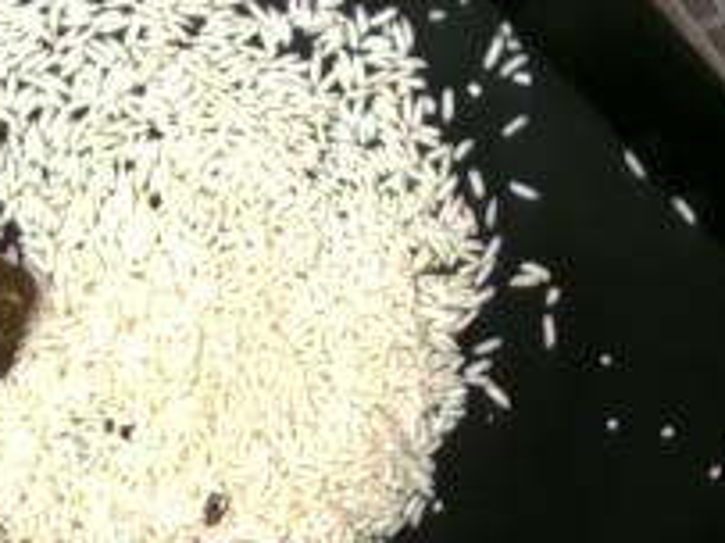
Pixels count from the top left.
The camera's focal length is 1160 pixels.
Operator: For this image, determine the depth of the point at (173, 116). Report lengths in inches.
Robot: The camera is 9.3 in from the point at (173, 116).
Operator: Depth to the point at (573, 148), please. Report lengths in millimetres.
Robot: Estimated at 253 mm.
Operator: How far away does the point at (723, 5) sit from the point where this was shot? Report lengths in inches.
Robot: The camera is 9.7 in from the point at (723, 5).
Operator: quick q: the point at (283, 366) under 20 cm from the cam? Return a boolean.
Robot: false
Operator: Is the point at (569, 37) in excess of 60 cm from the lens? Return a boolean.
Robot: false
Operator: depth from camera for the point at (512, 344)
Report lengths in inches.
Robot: Roughly 10.1 in from the viewpoint.
